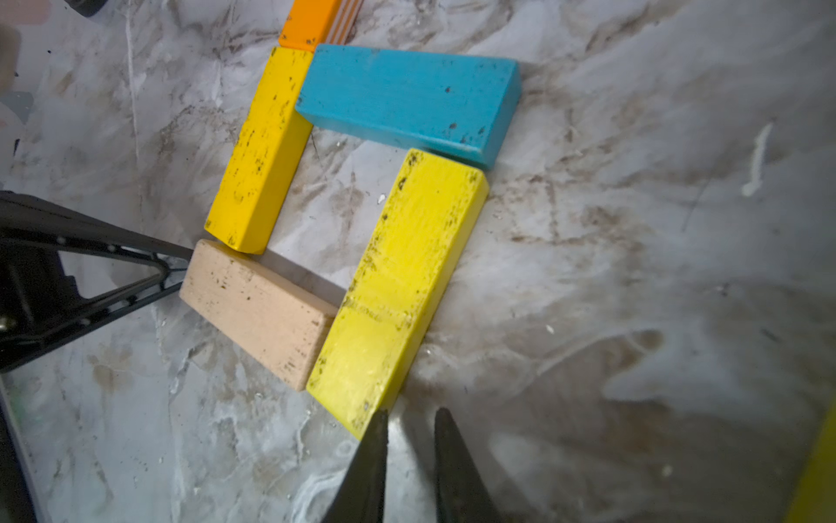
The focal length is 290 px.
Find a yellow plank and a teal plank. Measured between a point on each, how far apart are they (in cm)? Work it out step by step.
Yellow plank: at (439, 191), depth: about 9.4 cm
Teal plank: at (431, 102), depth: about 10.0 cm
Offset in the image plane: about 3.0 cm
Depth offset = 10.0 - 9.4 = 0.6 cm
Straight-line distance = sqrt(offset in the image plane^2 + depth offset^2) = sqrt(3.0^2 + 0.6^2) = 3.1 cm
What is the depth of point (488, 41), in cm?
11.1
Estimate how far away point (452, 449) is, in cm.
7.6
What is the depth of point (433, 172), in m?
0.10
